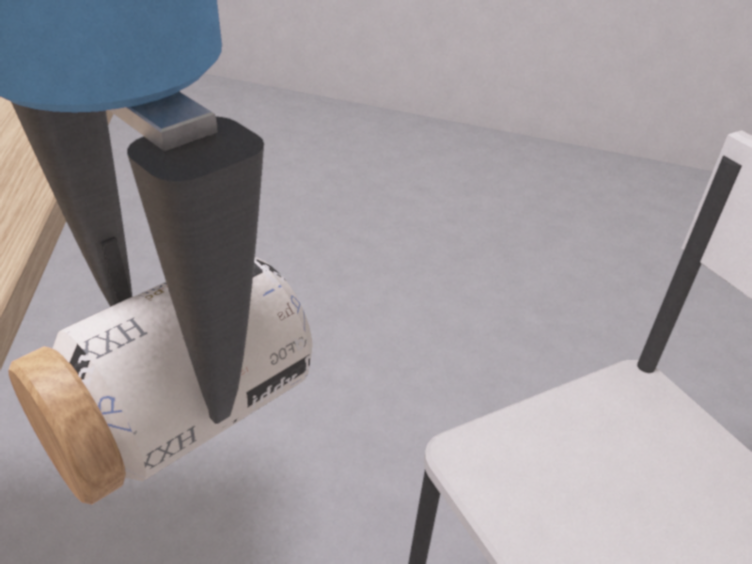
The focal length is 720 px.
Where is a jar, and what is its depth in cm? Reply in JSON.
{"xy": [147, 384], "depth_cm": 23.8}
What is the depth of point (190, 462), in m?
1.467
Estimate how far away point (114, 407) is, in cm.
23.3
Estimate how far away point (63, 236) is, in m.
2.036
